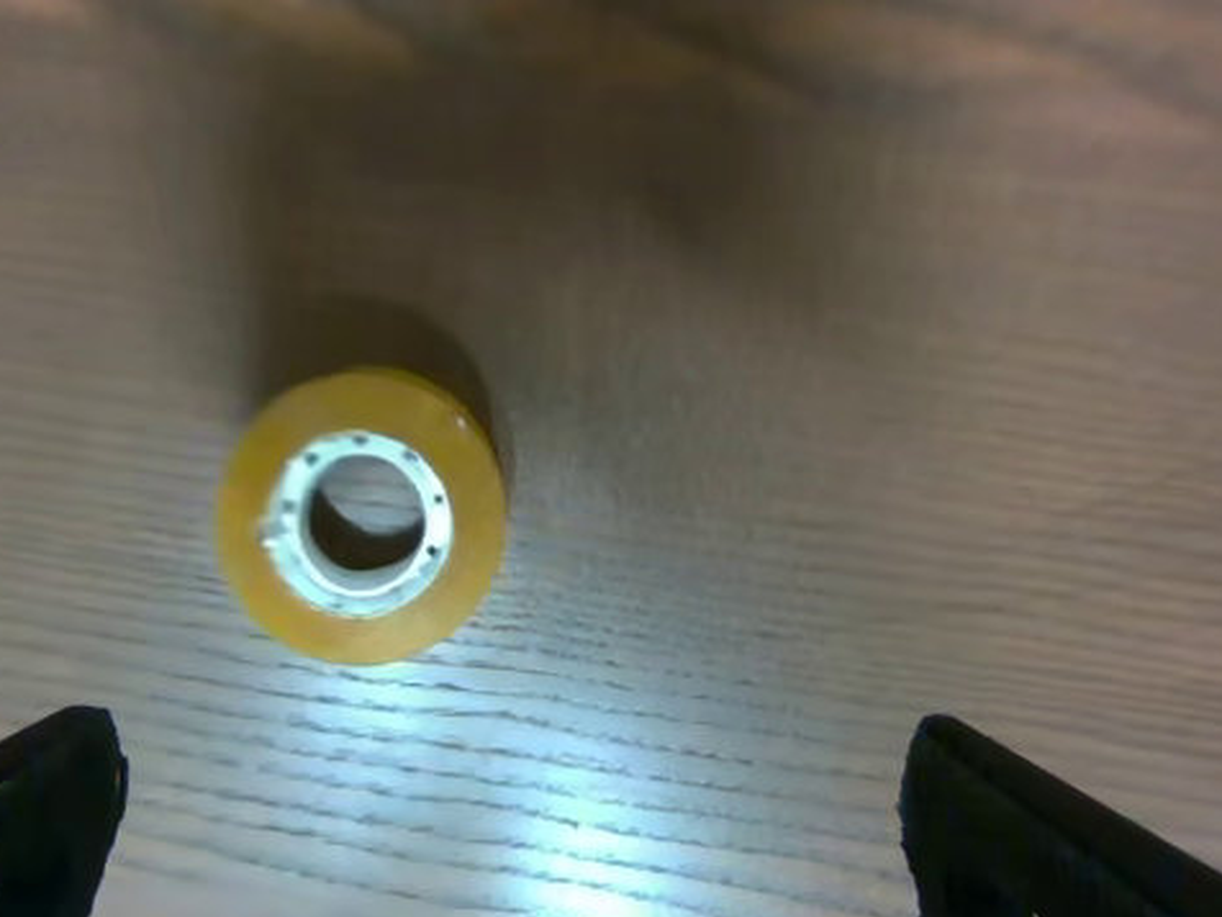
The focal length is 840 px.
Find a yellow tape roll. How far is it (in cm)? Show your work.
Position in the image: (360, 617)
Opposite edges: (360, 371), (360, 661)
Apparent size = 661 - 371 = 290 px
Actual size: about 5.4 cm
Distance from the camera = focal length * actual size / apparent size = 840 * 5.4 / 290 = 15.6 cm
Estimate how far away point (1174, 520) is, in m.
0.176
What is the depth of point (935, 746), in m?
0.089
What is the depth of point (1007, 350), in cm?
16.9
